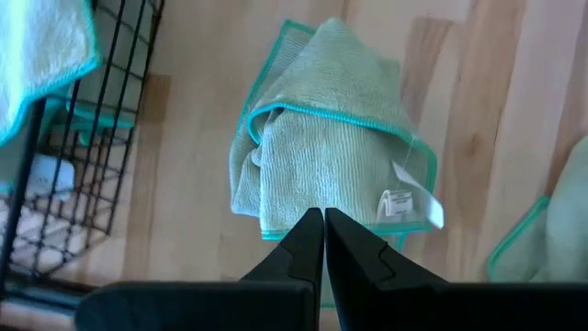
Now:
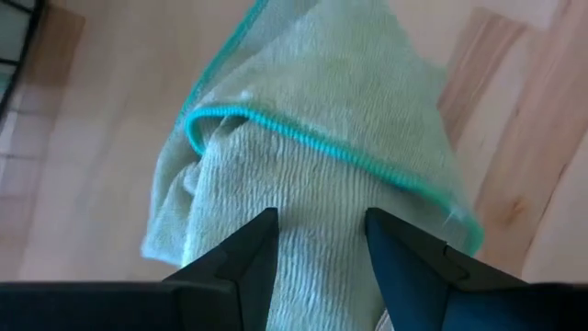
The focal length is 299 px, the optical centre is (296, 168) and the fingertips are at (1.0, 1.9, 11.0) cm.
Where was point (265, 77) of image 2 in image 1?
[288, 85]
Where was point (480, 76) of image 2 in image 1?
[429, 60]
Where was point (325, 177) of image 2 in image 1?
[331, 132]
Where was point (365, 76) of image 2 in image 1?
[343, 73]
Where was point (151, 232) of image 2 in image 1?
[235, 196]
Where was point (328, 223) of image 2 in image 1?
[337, 156]
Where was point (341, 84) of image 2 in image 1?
[330, 79]
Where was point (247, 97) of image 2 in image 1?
[280, 97]
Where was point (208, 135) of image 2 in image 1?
[262, 125]
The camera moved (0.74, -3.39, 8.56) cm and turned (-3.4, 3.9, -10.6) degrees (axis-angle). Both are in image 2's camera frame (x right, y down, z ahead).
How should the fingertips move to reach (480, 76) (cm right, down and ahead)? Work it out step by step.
Match in image 1: (429, 60)
Lens distortion: small
Without the rotation = (429, 60) rotated by (3.4, -3.9, 10.6) degrees = (427, 68)
Disparity in x = 427 − 480 = -53 px
Pixels from centre = 427 − 296 = 131 px
Depth = (focal length × move right − pixels from centre × move ahead) ÷ disparity = (299 × 0.74 − 131 × 8.56) ÷ (-53) = (221.26 − 1121.36) ÷ (-53) = -900.1 ÷ (-53) = 17.0 cm
Right of the camera ≈ 10.6 cm
Down from the camera ≈ -5.3 cm
Offset = (right, down, depth) − fingertips = (10.6, -5.3, 17.0) − (1.0, 1.9, 11.0) = (9.6, -7.2, 6.0) cm
Would closing now pinch that exact spot? no
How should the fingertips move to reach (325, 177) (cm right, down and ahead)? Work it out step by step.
Match in image 1: (331, 132)
Lens distortion: small
Without the rotation = (331, 132) rotated by (3.4, -3.9, 10.6) degrees = (318, 119)
Disparity in y = 119 − 177 = -58 px
Pixels from centre = 119 − 168 = -49 px
Depth = (focal length × move down − pixels from centre × move ahead) ÷ disparity = (299 × (-3.39) − (-49) × 8.56) ÷ (-58) = (-1013.61 − (-419.44)) ÷ (-58) = -594.17 ÷ (-58) = 10.2 cm
Right of the camera = (x − centre x) × depth ÷ focal length = (325 − 296) × 10.2 ÷ 299 = 1.0 cm
Down from the camera = (y − centre y) × depth ÷ focal length = (177 − 168) × 10.2 ÷ 299 = 0.3 cm
Offset = (right, down, depth) − fingertips = (1.0, 0.3, 10.2) − (1.0, 1.9, 11.0) = (0.0, -1.6, -0.8) cm
Would closing now pinch that exact spot? maybe
